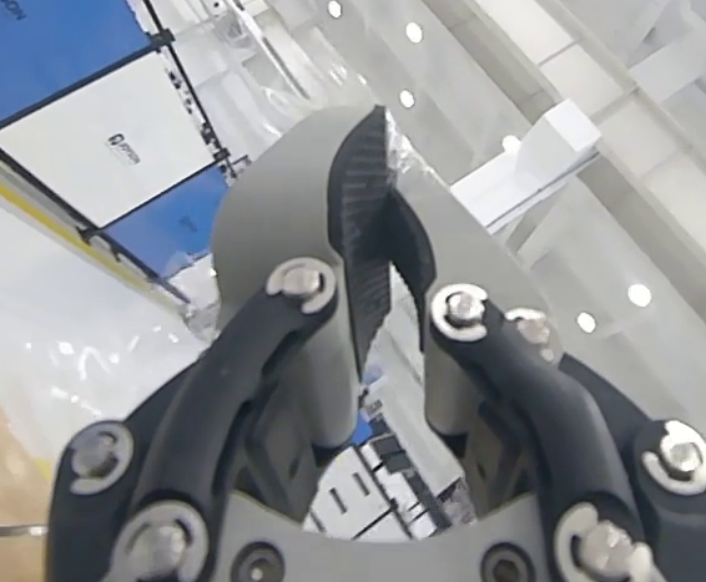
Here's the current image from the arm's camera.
[request] Between point [135, 324] and point [193, 242], which is nearer the lens?
[reply] point [135, 324]
[request] At what distance from the camera does point [10, 273] appear? Answer in m. Number only.
[reply] 2.67
[request] Say which is more distant from the camera: point [188, 92] or point [529, 46].
[reply] point [529, 46]
